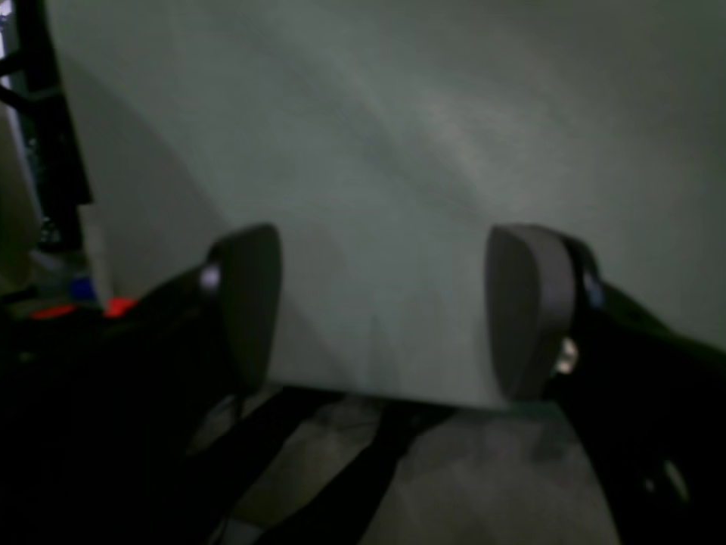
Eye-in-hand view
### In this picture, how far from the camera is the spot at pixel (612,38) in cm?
about 13.1 cm

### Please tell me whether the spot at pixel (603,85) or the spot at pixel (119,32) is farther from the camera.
the spot at pixel (119,32)

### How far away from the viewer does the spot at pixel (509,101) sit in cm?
about 15.1 cm

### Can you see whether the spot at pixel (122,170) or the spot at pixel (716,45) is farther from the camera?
the spot at pixel (122,170)

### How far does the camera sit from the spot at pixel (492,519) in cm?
about 102.8 cm

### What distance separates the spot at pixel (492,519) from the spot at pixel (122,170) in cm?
about 114.4 cm

